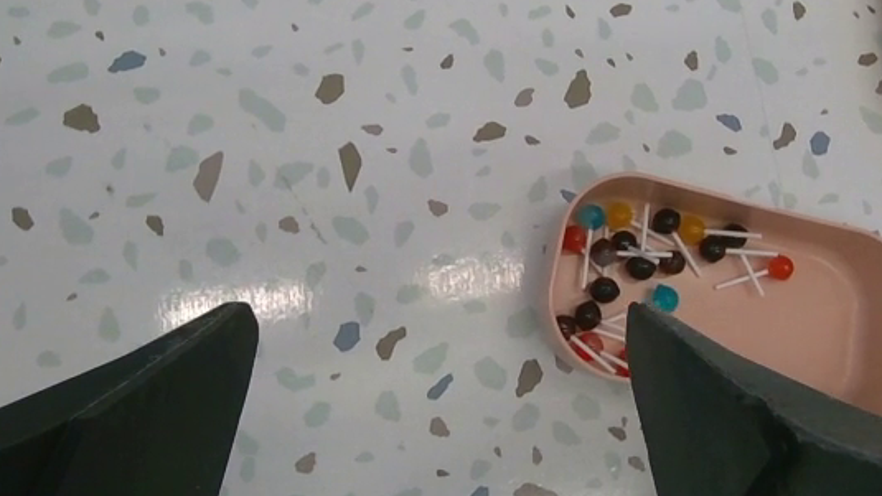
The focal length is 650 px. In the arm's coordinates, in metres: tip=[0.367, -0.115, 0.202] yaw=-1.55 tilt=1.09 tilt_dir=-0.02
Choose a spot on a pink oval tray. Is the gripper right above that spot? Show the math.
Pink oval tray: pixel (859, 312)
Spot straight below the gripper: (423, 348)
Offset right in the picture ≈ 0.242 m
Offset up in the picture ≈ 0.020 m
Picture right, in the arm's axes = (cos(yaw), sin(yaw)) = (cos(-1.55), sin(-1.55)) = (0.021, -1.000)
Picture up, in the arm's axes = (-sin(yaw), cos(yaw)) = (1.000, 0.021)
Move = offset right × picture right + offset up × picture up = 0.242 × (0.021, -1.000) + 0.020 × (1.000, 0.021) = (0.025, -0.242) m
Target = tip + move = (0.367, -0.115) + (0.025, -0.242) = (0.392, -0.357) m
Length of the move = √(0.025² + (-0.242)²) = 0.243 m
Lined up (within 0.02 m)? 0.243 ≥ 0.02, so no
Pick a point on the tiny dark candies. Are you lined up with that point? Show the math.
Tiny dark candies: pixel (637, 264)
Spot straight below the gripper: (423, 348)
Offset right in the picture ≈ 0.110 m
Offset up in the picture ≈ 0.043 m
Picture right, in the arm's axes = (cos(yaw), sin(yaw)) = (cos(-1.55), sin(-1.55)) = (0.021, -1.000)
Picture up, in the arm's axes = (-sin(yaw), cos(yaw)) = (1.000, 0.021)
Move = offset right × picture right + offset up × picture up = 0.110 × (0.021, -1.000) + 0.043 × (1.000, 0.021) = (0.045, -0.109) m
Target = tip + move = (0.367, -0.115) + (0.045, -0.109) = (0.412, -0.224) m
Length of the move = √(0.045² + (-0.109)²) = 0.118 m
Lined up (within 0.02 m)? 0.118 ≥ 0.02, so no
